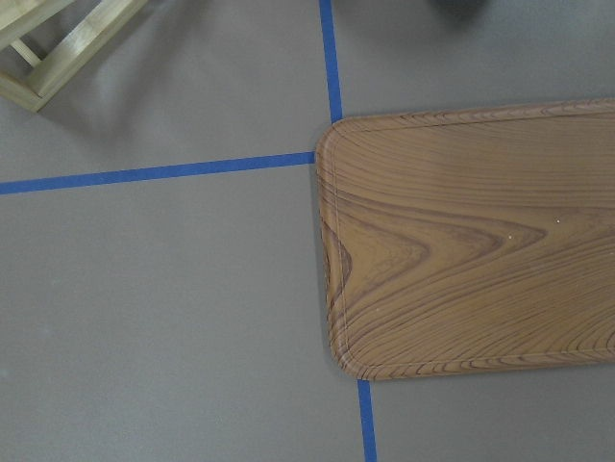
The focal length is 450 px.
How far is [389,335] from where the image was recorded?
36.8 centimetres

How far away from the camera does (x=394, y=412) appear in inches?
14.74

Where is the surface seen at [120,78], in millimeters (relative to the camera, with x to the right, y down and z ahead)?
(-161, -134, 385)

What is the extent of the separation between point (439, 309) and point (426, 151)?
5.14 inches

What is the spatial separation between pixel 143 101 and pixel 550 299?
0.38 m

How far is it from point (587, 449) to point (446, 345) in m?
0.15

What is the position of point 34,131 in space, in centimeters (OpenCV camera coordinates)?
(-23.6, -8.8, 38.4)

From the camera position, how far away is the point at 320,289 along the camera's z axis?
0.38m

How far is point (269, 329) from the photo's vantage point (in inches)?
14.88

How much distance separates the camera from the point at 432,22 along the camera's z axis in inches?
15.06

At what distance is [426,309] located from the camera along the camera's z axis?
1.206 feet

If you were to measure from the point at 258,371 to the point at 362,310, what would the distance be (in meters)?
0.10

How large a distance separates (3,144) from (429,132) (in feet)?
1.19

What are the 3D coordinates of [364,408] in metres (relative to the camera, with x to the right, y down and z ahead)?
(0.047, 0.146, 0.375)

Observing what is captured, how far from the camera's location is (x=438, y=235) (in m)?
0.37

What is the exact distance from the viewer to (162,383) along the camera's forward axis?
0.38 meters

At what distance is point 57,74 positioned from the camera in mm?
368

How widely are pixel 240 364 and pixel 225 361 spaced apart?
13mm
